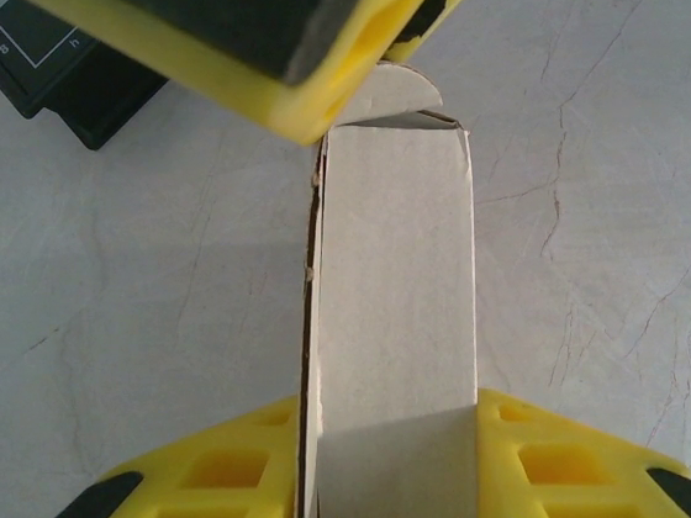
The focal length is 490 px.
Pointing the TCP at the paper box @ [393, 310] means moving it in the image up.
